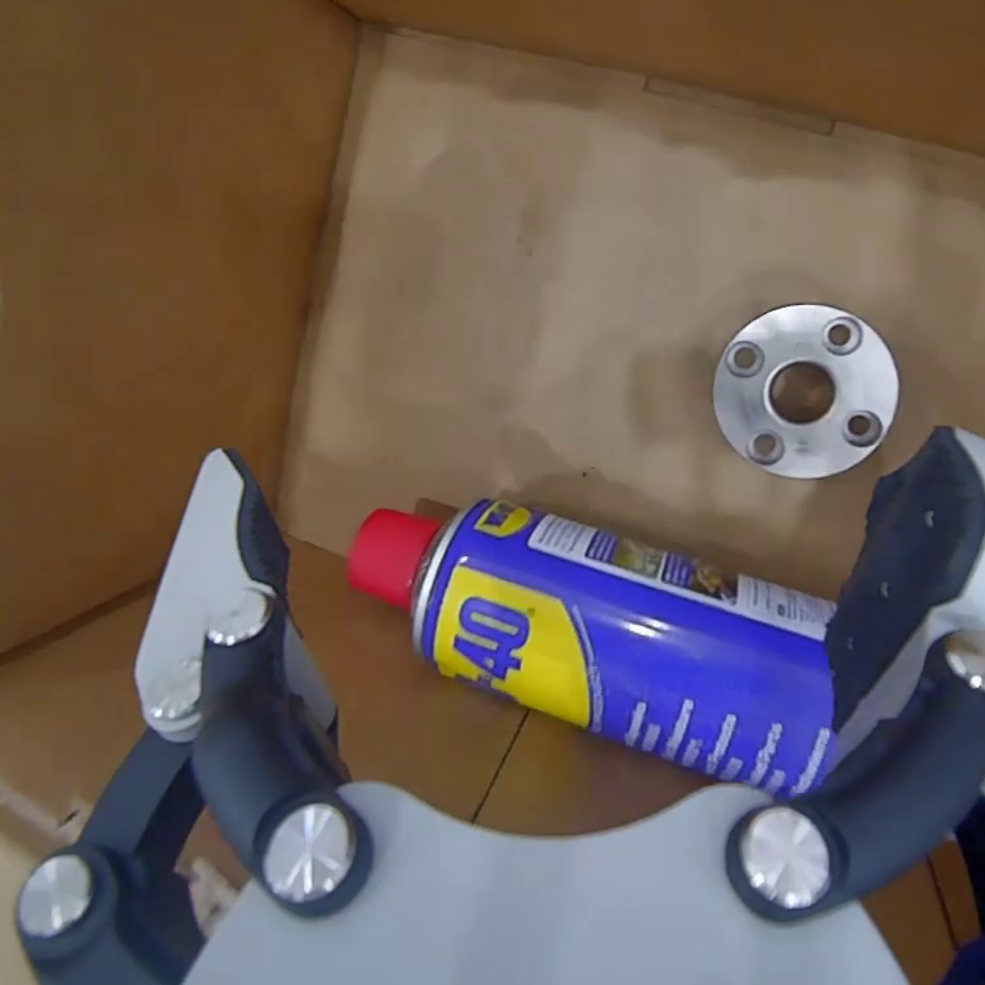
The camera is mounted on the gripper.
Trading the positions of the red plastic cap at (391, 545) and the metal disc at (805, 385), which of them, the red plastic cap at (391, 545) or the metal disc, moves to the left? the metal disc
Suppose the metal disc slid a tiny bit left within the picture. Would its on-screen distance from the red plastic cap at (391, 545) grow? no
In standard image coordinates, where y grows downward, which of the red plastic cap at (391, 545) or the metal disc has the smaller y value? the metal disc
